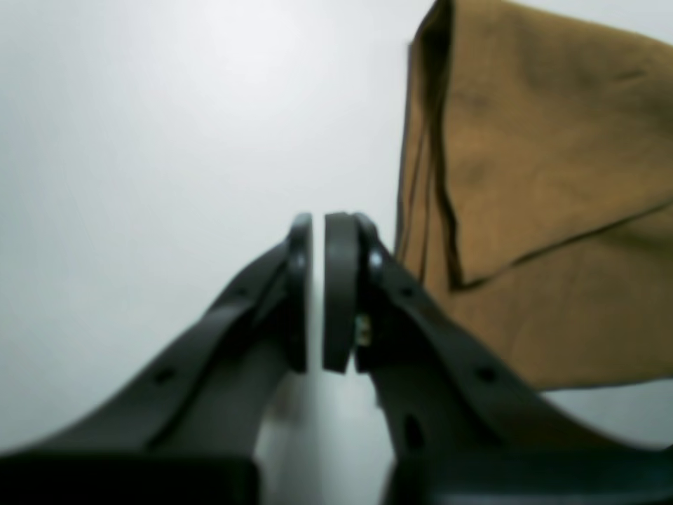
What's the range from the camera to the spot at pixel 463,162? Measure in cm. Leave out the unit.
17
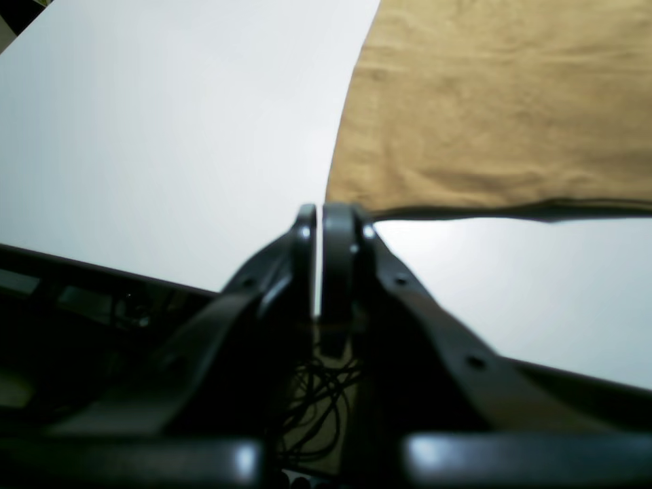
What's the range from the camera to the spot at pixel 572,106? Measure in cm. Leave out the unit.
20
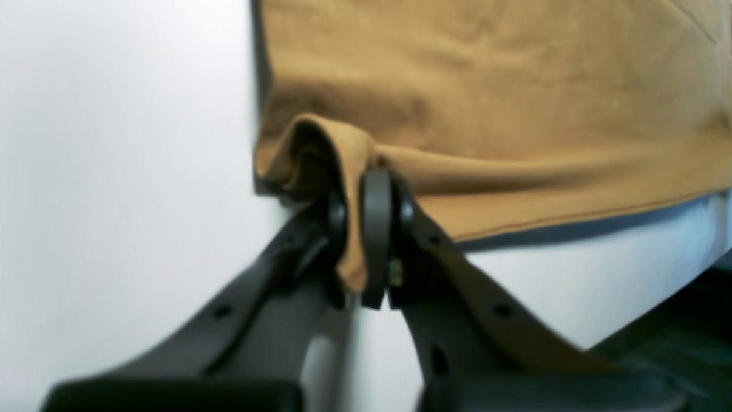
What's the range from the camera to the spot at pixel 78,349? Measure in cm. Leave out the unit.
10
